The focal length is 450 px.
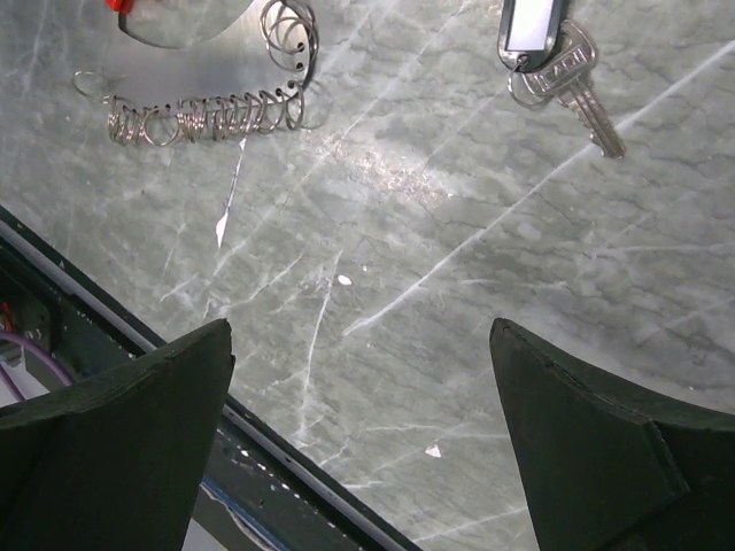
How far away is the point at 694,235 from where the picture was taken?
163mm

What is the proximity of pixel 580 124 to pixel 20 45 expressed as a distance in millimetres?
364

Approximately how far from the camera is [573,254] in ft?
0.605

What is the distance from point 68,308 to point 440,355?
33.5cm

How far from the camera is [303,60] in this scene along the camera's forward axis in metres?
0.213

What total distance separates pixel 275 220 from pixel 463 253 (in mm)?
108

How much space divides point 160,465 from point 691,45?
0.199m

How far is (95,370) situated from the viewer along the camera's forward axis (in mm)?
391

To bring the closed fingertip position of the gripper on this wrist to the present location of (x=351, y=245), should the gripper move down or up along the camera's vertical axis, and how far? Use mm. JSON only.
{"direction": "up", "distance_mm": 33}

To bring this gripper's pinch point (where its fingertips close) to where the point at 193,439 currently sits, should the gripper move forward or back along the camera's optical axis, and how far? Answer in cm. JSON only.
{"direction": "back", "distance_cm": 3.2}

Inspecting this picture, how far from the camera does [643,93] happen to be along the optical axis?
157mm

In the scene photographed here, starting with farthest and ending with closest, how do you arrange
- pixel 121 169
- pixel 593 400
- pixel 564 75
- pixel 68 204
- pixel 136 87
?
pixel 68 204, pixel 121 169, pixel 136 87, pixel 564 75, pixel 593 400

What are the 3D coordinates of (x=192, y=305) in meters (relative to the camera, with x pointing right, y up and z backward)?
(-0.125, -0.022, -0.308)

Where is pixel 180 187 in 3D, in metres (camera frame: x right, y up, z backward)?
(-0.120, 0.053, -0.278)

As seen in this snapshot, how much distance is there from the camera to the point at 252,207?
0.256m

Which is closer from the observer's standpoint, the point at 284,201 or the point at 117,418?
the point at 117,418

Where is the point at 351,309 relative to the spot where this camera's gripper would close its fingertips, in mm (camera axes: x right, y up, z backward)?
(-8, -1, -96)

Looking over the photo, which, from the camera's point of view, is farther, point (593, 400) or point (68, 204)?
point (68, 204)

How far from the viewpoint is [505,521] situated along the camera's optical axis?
24.1 cm

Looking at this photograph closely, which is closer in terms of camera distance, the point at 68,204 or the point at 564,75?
the point at 564,75

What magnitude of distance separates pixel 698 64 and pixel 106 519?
205mm

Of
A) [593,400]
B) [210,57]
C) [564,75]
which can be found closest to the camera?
[593,400]

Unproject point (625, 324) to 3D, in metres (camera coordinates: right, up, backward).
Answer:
(0.102, -0.021, -0.183)

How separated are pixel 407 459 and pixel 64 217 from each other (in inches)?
12.33

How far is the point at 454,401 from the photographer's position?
0.233 metres

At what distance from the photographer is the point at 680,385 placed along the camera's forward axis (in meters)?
0.180

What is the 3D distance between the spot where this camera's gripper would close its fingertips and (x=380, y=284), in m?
0.084
